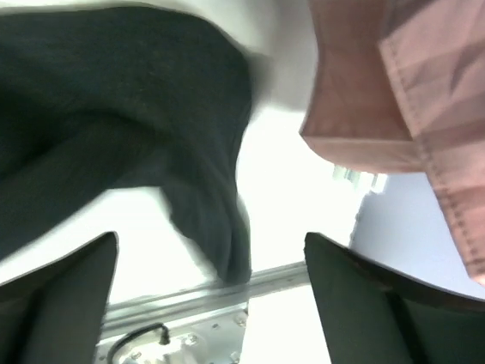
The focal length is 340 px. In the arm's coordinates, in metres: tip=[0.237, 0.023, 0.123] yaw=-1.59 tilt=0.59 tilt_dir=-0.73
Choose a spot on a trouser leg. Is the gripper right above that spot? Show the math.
Trouser leg: pixel (63, 107)
Going straight down, the gripper lands at: (146, 161)
Offset right in the image: about -0.049 m
Offset up in the image: about 0.042 m
Image right, in the arm's axes = (cos(yaw), sin(yaw)) = (cos(-1.59), sin(-1.59)) = (-0.019, -1.000)
Image up, in the arm's axes = (-sin(yaw), cos(yaw)) = (1.000, -0.019)
Move = offset right * image right + offset up * image up = -0.049 * (-0.019, -1.000) + 0.042 * (1.000, -0.019) = (0.043, 0.048) m
Goal = tip + move = (0.237, 0.023) + (0.043, 0.048) = (0.280, 0.071) m
Length of the move = sqrt(0.043^2 + 0.048^2) = 0.064 m
Lined up (within 0.02 m)? 0.064 >= 0.02, so no
